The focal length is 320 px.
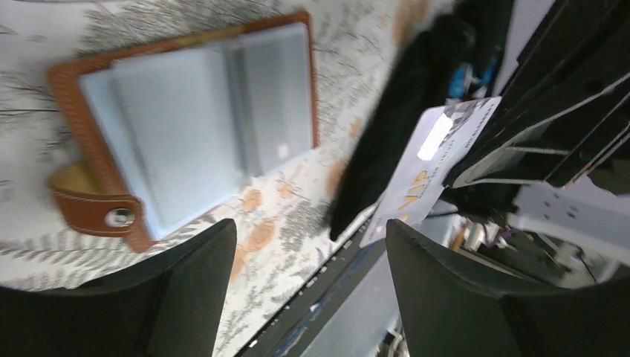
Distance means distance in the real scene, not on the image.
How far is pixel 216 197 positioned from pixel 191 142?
0.042 metres

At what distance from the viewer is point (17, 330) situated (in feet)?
0.143

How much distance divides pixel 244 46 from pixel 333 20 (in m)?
0.097

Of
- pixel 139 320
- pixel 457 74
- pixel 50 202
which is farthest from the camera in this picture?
pixel 457 74

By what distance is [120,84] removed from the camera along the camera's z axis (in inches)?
5.43

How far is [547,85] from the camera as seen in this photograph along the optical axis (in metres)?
0.163

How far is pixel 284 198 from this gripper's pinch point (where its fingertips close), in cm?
13.1

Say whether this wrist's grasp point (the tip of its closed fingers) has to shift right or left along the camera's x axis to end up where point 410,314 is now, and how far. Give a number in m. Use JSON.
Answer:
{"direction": "right", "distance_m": 0.035}

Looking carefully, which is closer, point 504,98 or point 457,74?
point 504,98

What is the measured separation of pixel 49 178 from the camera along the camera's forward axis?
138 mm

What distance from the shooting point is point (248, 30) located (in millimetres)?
181

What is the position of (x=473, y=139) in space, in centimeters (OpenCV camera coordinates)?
(7.8, -2.1, 15.7)

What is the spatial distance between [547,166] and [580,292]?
184mm

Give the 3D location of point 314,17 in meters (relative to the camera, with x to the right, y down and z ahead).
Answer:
(-0.001, -0.117, 0.226)

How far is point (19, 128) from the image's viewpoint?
0.409 feet

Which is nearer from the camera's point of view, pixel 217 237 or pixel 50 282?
pixel 217 237

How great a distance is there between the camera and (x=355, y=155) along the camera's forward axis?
0.344 meters

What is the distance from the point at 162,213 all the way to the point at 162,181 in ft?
0.063

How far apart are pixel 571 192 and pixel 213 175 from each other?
18.71 inches

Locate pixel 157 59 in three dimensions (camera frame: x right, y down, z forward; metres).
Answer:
(-0.073, -0.056, 0.145)

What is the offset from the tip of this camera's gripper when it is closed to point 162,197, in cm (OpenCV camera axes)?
(-8.1, -1.0, 2.3)

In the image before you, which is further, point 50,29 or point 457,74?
point 457,74

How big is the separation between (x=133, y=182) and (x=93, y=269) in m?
0.055

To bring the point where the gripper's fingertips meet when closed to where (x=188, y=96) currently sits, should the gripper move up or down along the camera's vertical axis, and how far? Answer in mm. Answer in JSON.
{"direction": "up", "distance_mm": 62}

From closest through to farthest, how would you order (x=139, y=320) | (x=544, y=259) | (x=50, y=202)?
(x=139, y=320) < (x=50, y=202) < (x=544, y=259)

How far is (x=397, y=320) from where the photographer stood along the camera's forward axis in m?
0.865

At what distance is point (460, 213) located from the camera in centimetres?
52.6
